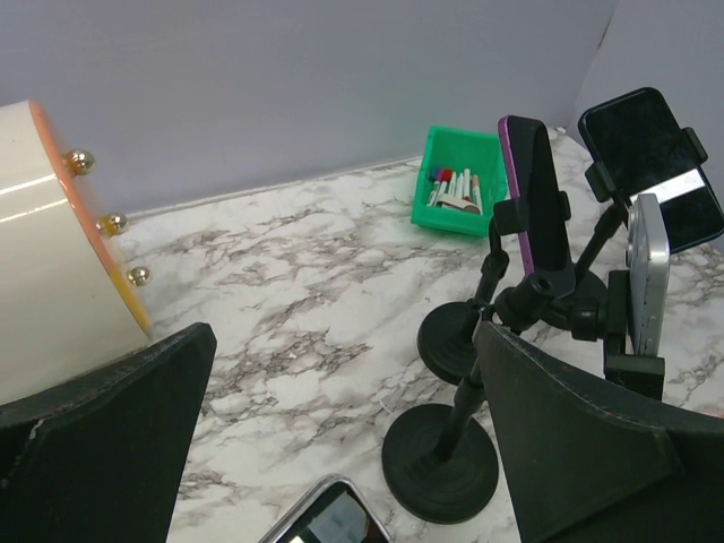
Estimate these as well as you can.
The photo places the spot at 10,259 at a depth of 12.1 inches.
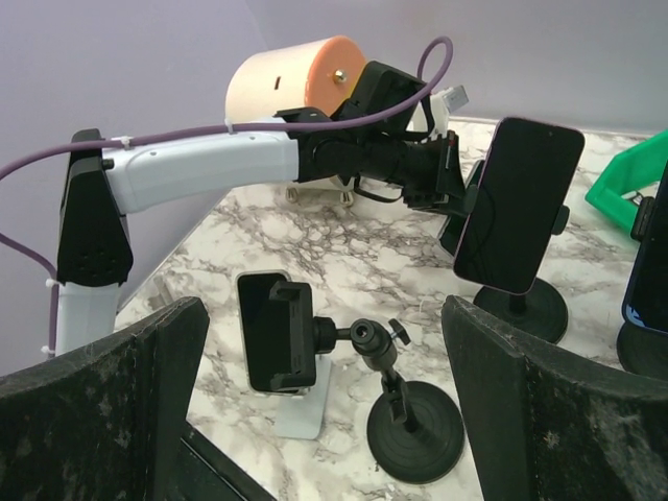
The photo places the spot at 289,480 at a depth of 19.3 inches.
